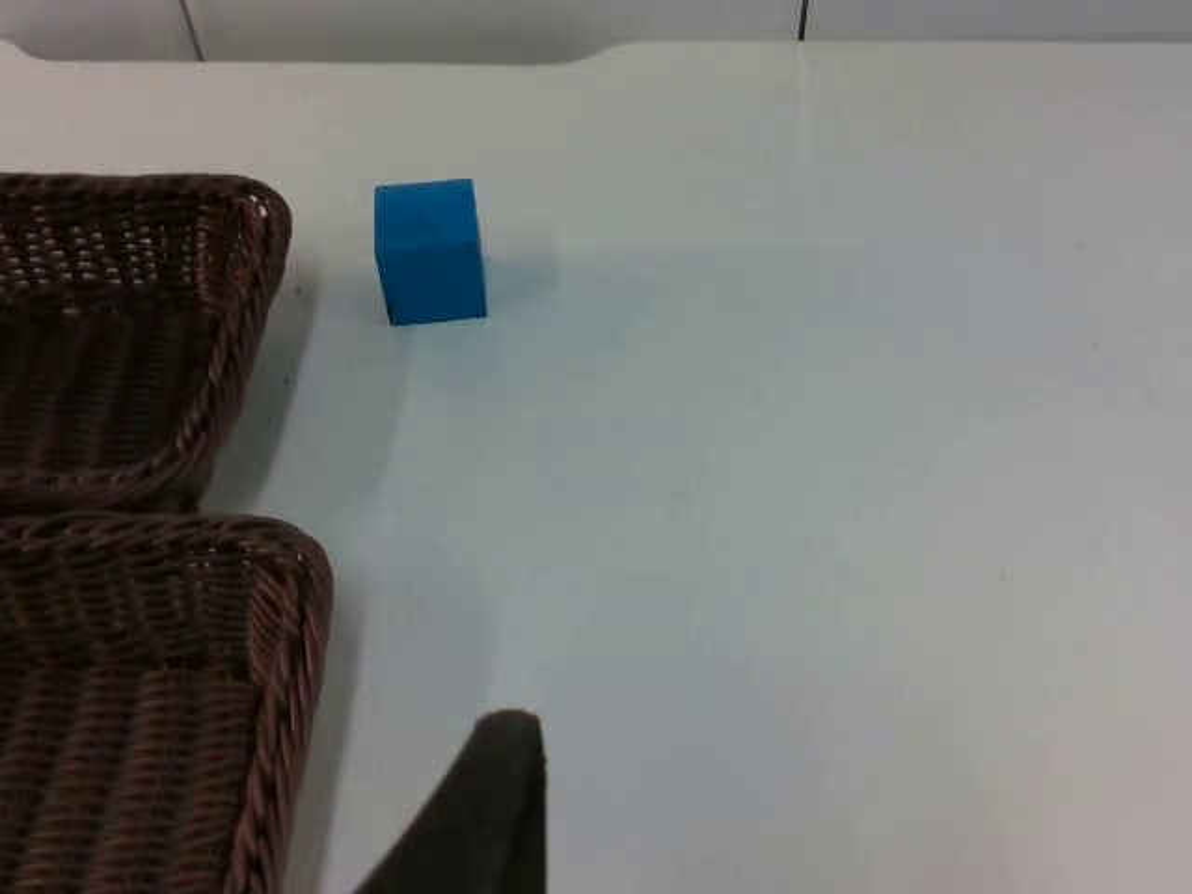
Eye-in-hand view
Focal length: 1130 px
Edge to edge, the blue cube spans 48 mm.
The bare table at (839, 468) is at a depth of 501 mm.
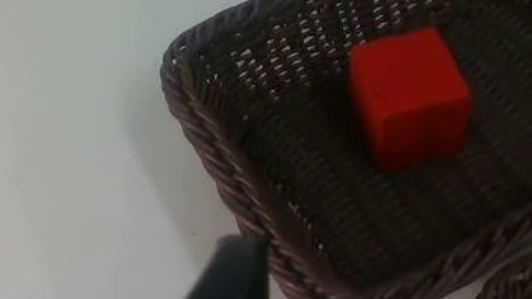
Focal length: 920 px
Edge to edge, the red cube spans 58 mm.
The red cube is at a depth of 469 mm.
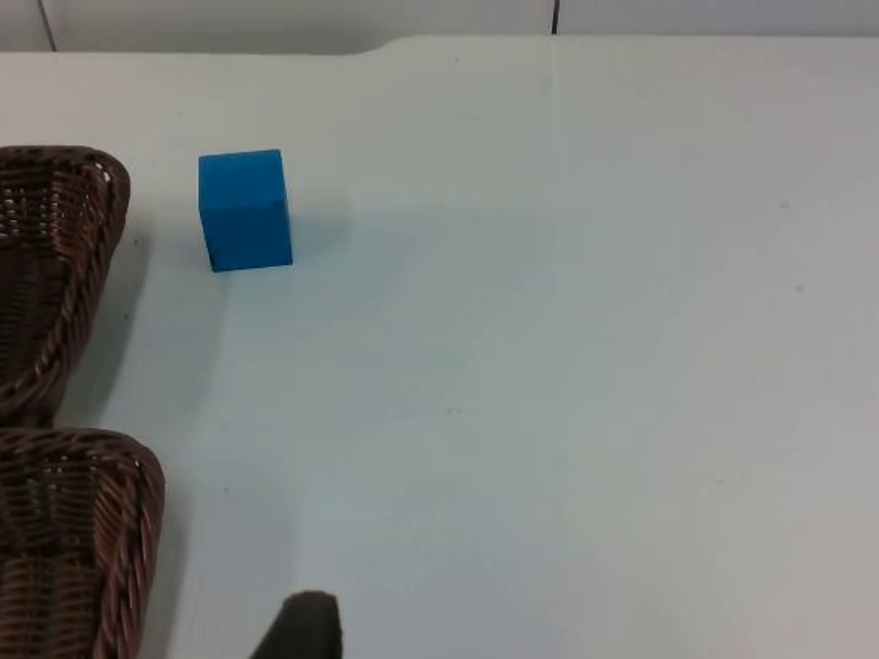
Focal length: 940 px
The blue cube is at a depth of 537 mm.
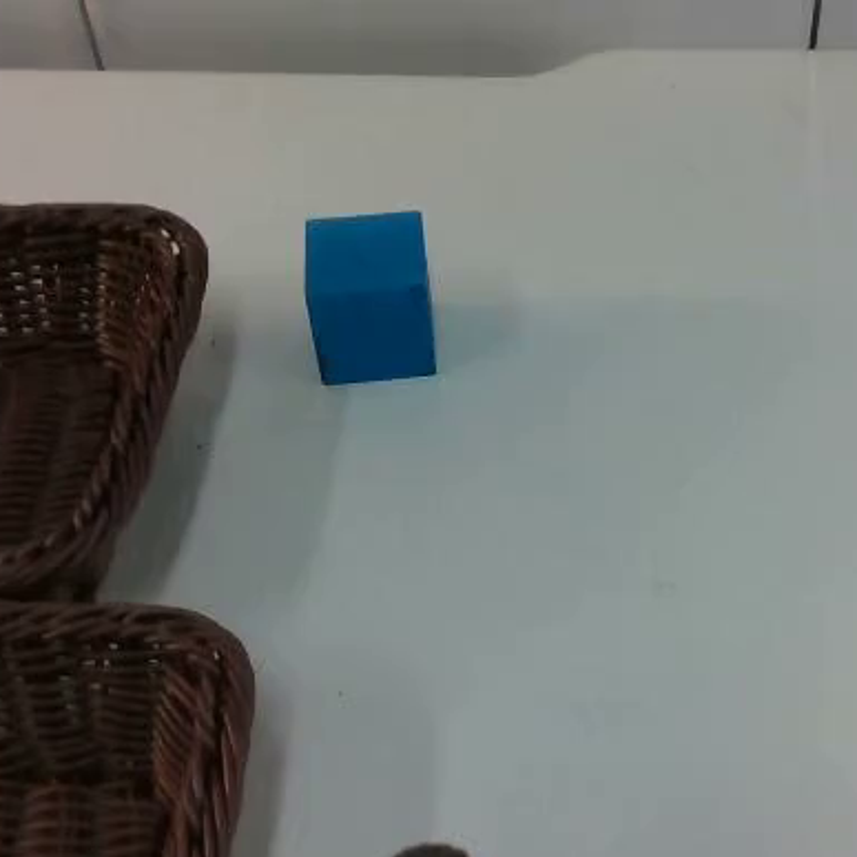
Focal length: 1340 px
The blue cube is at a depth of 540 mm.
